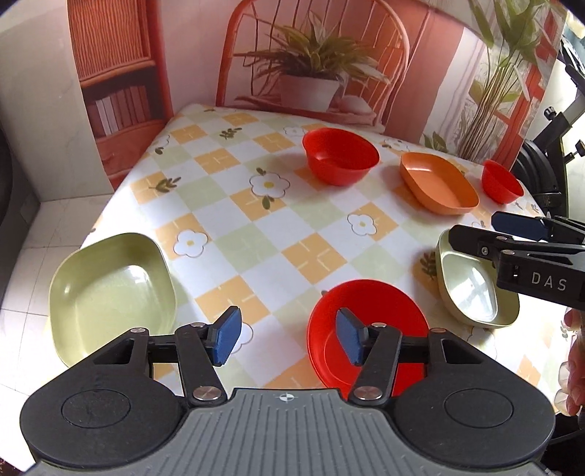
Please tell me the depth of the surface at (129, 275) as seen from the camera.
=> Around 26.8 centimeters.
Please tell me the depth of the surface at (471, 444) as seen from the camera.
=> Around 3.5 centimeters.
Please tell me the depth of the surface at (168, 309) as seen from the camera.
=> Around 24.4 centimeters.
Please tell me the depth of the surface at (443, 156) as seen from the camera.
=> Around 54.1 centimeters.
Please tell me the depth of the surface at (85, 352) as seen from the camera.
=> Around 20.5 centimeters.
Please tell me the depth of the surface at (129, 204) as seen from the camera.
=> Around 33.6 centimeters.
